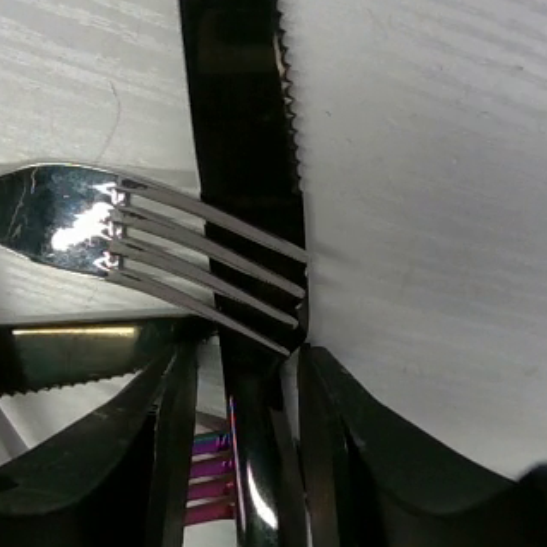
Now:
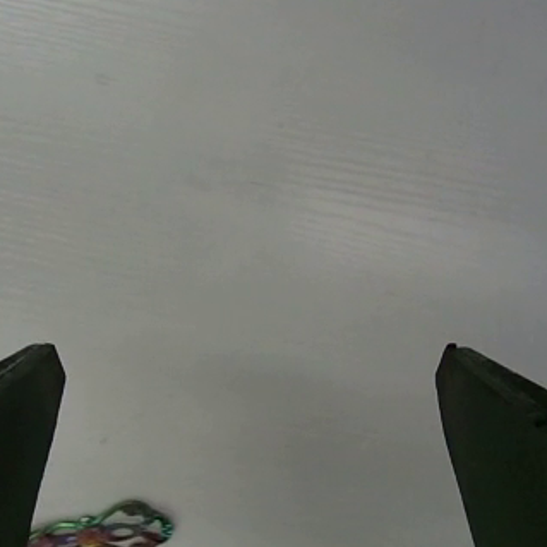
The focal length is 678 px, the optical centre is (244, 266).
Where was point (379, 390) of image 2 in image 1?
out of view
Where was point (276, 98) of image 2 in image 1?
out of view
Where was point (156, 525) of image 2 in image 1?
out of view
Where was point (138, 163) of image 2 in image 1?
out of view
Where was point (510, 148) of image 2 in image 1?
out of view
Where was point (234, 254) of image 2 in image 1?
out of view
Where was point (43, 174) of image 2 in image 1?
out of view
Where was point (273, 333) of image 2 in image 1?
out of view
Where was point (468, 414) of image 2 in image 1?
on the gripper
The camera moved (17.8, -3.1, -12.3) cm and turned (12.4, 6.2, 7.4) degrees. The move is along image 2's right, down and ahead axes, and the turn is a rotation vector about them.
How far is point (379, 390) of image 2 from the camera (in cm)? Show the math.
In image 1: out of view, so can't triangulate
Depth by eye ≈ 27.8 cm
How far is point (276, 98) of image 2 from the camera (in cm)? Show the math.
In image 1: out of view, so can't triangulate
Depth by eye ≈ 25.5 cm
